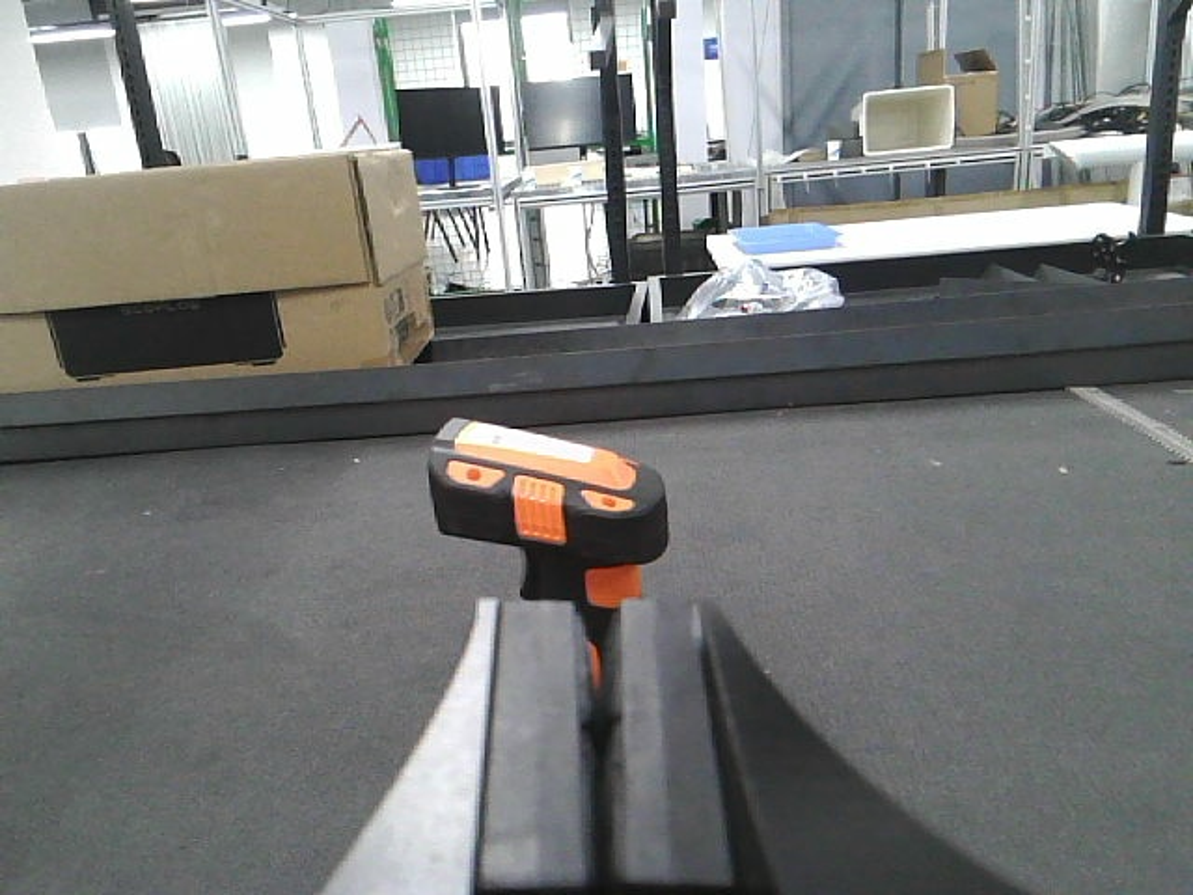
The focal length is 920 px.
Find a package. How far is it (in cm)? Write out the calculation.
Position in the image: (752, 288)
Edge pixels: (696, 291), (835, 280)
Span in the image = √((835 − 696)² + (291 − 280)²) = 139 px
Physical span ≈ 26.1 cm
Distance from the camera = focal length × physical span / span in the image = 920 × 26.1 / 139 = 172.7 cm
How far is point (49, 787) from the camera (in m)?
0.502
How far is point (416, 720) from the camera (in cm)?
52.9
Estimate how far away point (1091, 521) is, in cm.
67.3
